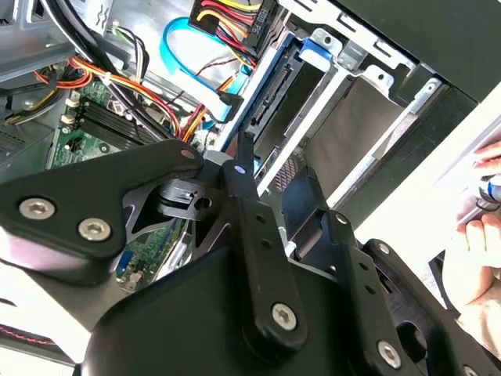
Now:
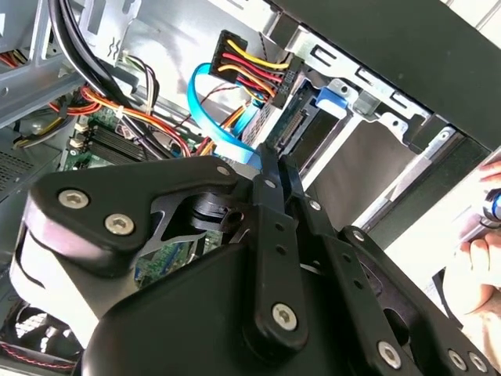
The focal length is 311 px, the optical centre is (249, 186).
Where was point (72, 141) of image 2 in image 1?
[63, 117]
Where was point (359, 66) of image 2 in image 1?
[341, 11]
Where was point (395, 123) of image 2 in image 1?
[381, 77]
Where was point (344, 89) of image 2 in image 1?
[328, 40]
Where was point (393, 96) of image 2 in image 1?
[376, 44]
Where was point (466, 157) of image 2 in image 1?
[452, 110]
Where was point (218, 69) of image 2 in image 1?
[197, 18]
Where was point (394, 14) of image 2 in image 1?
out of view
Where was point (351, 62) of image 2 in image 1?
[332, 6]
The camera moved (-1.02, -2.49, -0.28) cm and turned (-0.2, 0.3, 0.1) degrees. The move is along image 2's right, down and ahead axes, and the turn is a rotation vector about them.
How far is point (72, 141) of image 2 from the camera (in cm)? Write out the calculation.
Same point in image 1: (63, 117)
Lens distortion: small
Without the rotation = (63, 117) rotated by (0.2, -0.3, -0.1) degrees = (61, 116)
Parallax in y = 116 - 141 = -25 px
Pixels from centre = 116 - 186 = -70 px
Depth = (focal length * move down - pixels from centre * move ahead) / parallax = (311 * (-2.49) - (-70) * (-0.28)) / (-25) = (-774.39 - 19.6) / (-25) = -793.99 / (-25) = 31.8 cm
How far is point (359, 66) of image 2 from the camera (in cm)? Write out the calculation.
Same point in image 1: (341, 11)
Lens distortion: small
Without the rotation = (341, 11) rotated by (0.2, -0.3, -0.1) degrees = (339, 10)
Parallax in y = 10 - 66 = -56 px
Pixels from centre = 10 - 186 = -176 px
Depth = (focal length * move down - pixels from centre * move ahead) / parallax = (311 * (-2.49) - (-176) * (-0.28)) / (-56) = (-774.39 - 49.28) / (-56) = -823.67 / (-56) = 14.7 cm
